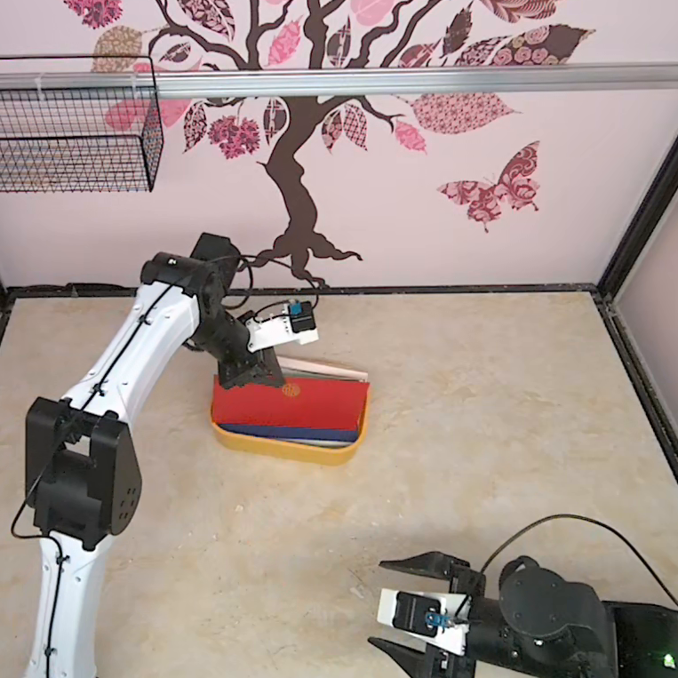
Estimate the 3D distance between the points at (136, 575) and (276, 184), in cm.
67.6
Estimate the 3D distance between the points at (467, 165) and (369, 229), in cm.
20.6
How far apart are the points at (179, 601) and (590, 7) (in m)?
0.99
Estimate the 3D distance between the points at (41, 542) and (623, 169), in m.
1.06
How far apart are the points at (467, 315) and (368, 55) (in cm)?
50.3
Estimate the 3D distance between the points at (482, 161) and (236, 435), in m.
0.61
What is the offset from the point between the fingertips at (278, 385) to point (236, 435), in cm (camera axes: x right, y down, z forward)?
-6.2, 8.0, 5.9
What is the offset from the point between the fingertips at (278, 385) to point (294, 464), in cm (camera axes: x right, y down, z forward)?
2.6, 12.6, 8.2
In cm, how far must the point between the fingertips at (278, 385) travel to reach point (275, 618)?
31.1
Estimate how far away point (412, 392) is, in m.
1.09
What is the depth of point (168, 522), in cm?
95.1
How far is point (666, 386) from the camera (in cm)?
112.3
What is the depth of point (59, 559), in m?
0.61
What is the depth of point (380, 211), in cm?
116.7
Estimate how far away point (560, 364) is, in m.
1.14
